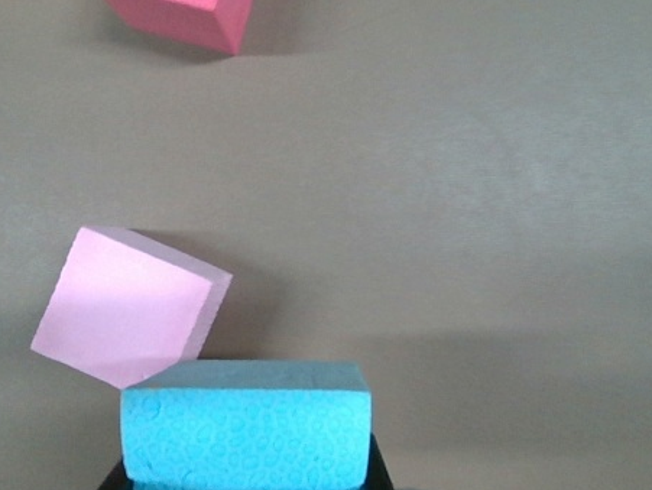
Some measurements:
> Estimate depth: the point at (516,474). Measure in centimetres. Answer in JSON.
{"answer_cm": 29.4}
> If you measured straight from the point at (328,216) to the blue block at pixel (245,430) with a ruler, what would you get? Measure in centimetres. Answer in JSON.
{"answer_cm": 17.8}
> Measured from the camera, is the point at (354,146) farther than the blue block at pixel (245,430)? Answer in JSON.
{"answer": true}
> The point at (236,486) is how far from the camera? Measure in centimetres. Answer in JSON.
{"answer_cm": 12.5}
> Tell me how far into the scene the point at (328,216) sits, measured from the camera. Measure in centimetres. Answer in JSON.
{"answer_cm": 29.3}
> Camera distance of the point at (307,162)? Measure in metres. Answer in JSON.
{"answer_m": 0.293}
